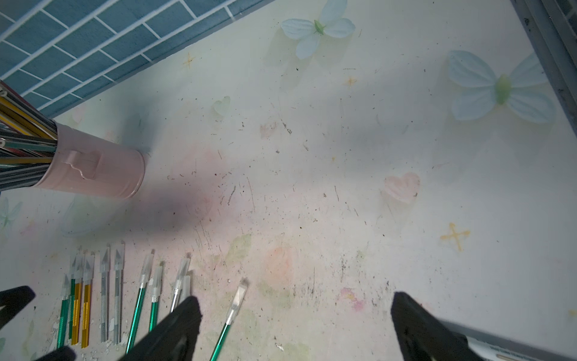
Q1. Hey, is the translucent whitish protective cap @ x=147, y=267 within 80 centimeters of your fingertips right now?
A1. Yes.

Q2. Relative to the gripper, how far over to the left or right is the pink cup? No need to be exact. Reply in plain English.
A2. Measured sideways from the fingers, the position of the pink cup is 30 centimeters to the left.

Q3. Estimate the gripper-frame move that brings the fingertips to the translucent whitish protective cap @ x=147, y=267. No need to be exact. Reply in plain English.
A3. The fingertips will meet the translucent whitish protective cap @ x=147, y=267 after a gripper-frame move of 23 centimeters to the left, 17 centimeters down and 17 centimeters forward.

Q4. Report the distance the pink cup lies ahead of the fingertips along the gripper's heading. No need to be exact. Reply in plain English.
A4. The fingertips would draw even with the pink cup after a forward move of 22 centimeters.

